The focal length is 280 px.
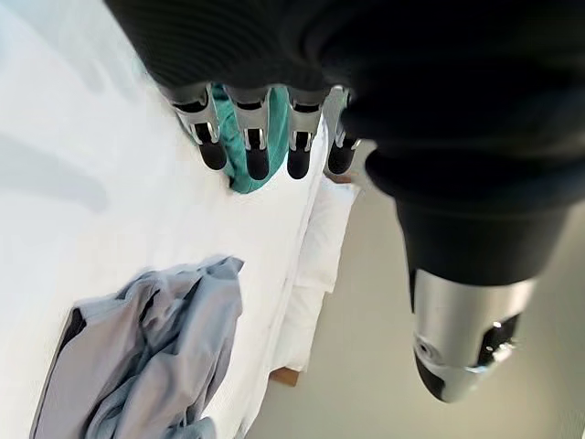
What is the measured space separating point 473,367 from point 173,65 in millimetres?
137

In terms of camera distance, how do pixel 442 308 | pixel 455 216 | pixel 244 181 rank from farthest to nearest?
pixel 244 181 → pixel 442 308 → pixel 455 216

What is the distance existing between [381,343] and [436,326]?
145.2 cm

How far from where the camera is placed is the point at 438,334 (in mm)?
99

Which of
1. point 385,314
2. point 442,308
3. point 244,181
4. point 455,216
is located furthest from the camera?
point 385,314

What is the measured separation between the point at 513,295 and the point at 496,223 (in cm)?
2.8

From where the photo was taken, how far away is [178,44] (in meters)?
0.070

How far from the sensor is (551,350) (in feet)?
3.992

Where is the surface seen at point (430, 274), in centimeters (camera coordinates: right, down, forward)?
(3.8, 1.2, 8.4)

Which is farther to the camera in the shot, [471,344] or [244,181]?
[244,181]

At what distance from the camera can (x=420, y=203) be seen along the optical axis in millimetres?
69

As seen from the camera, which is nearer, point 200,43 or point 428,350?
point 200,43

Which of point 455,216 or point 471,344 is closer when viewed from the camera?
point 455,216

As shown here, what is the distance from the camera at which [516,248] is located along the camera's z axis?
2.64 inches

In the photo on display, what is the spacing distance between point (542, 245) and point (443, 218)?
2.4 cm

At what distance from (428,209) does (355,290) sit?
4.830ft

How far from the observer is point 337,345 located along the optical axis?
1464 millimetres

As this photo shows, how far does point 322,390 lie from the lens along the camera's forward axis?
4.746ft

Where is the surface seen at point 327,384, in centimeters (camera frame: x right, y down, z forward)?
(14.5, 75.4, 144.4)

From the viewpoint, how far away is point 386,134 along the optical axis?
6.4 centimetres

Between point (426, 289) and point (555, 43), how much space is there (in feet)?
0.214

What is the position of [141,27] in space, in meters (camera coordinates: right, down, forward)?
(-0.037, -0.048, 0.067)

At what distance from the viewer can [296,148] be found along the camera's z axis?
16.3 cm
